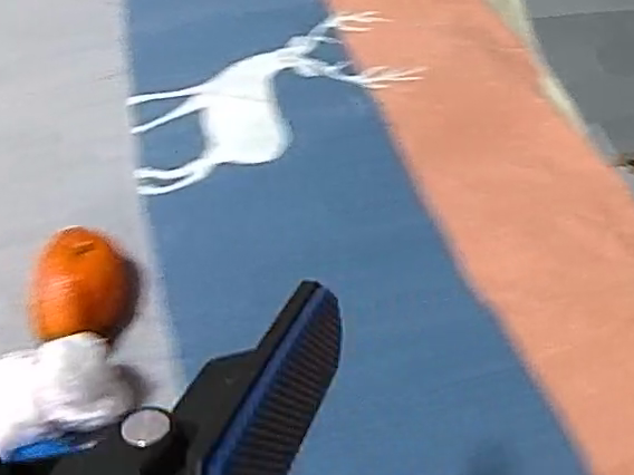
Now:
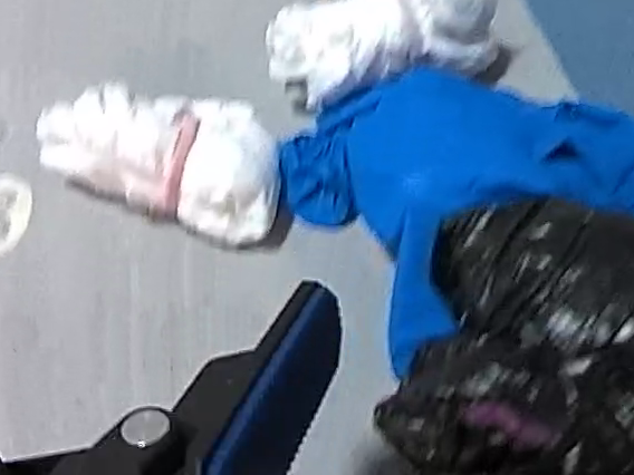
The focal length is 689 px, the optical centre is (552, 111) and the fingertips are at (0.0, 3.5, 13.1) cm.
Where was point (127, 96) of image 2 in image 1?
out of view
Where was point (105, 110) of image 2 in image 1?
out of view
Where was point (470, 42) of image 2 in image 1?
[88, 408]
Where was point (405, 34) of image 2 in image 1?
[35, 404]
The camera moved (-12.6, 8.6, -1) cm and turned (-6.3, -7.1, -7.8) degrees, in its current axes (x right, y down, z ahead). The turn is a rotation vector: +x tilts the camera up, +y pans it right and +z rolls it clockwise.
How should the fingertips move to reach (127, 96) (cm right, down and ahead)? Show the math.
In image 1: out of view, so can't triangulate
Depth by eye ≈ 17.2 cm
Right of the camera ≈ -12.3 cm
Down from the camera ≈ -0.4 cm
Offset = (right, down, depth) − fingertips = (-12.3, -0.4, 17.2) − (0.0, 3.5, 13.1) = (-12.3, -3.9, 4.1) cm
Between the fingers? no
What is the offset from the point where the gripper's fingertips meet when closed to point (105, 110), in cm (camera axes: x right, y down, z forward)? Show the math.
In image 1: out of view, so can't triangulate
Depth by eye ≈ 16.6 cm
Right of the camera ≈ -12.7 cm
Down from the camera ≈ 0.0 cm
Offset = (right, down, depth) − fingertips = (-12.7, 0.0, 16.6) − (0.0, 3.5, 13.1) = (-12.7, -3.5, 3.5) cm
Between the fingers? no
